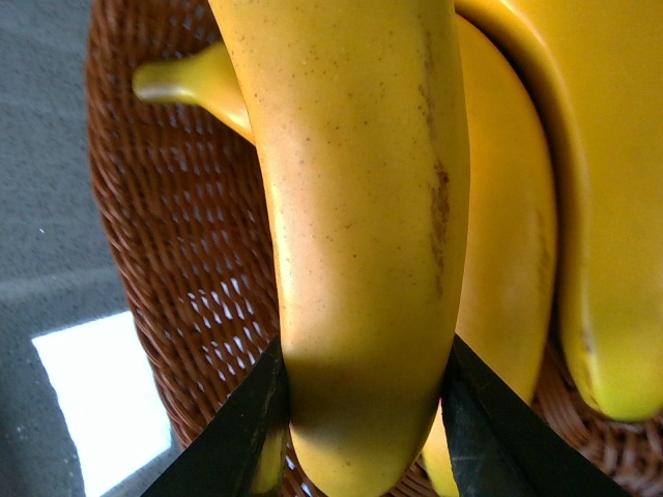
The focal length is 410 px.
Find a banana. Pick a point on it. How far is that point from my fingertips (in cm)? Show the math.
Where the fingertips would meet: pixel (364, 345), depth ~ 10.0 cm
Banana: pixel (350, 85), depth ~ 6.1 cm
Forward = object depth - fingertip depth = 6.1 - 10.0 = -3.9 cm
Right of the fingertips ~ -0.5 cm
Down from the fingertips ~ -4.8 cm
Distance = sqrt(forward**2 + right**2 + down**2) = sqrt((-3.9)**2 + (-0.5)**2 + (-4.8)**2) = 6.2 cm
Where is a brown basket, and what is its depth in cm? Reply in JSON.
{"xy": [178, 181], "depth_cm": 18.5}
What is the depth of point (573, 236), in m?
0.12
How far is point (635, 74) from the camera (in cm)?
9.9
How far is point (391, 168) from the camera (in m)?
0.07
